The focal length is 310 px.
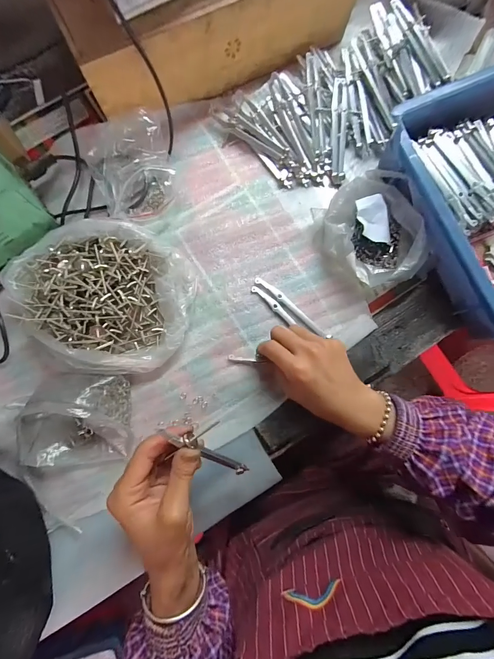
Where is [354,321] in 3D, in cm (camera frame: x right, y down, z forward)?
(13.2, -0.9, 38.4)

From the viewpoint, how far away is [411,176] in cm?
34.0

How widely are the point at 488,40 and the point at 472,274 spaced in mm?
312

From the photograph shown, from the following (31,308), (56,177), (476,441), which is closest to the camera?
(476,441)

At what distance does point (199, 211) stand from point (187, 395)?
231 mm

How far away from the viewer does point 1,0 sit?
369 mm

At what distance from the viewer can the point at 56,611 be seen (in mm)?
319

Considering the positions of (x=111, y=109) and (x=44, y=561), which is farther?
(x=111, y=109)

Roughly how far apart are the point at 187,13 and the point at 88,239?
251mm

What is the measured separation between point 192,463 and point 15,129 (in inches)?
18.17

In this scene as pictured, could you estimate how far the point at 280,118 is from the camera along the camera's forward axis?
1.278ft

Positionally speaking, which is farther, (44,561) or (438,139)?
(438,139)

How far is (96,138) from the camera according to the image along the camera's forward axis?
36.4 cm

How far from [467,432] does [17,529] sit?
457 mm

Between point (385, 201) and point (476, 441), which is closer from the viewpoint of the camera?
point (476, 441)

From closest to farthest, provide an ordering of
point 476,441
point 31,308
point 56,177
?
point 476,441 → point 31,308 → point 56,177

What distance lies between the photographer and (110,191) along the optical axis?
1.239ft

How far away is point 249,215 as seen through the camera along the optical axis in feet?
1.315

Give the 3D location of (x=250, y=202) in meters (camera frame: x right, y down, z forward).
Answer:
(0.004, -0.164, 0.403)

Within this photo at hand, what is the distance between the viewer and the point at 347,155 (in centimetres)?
41.1

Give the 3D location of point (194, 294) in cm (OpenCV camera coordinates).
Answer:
(-6.2, -4.2, 37.3)

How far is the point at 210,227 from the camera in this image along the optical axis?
39.8cm

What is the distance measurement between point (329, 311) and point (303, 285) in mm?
47
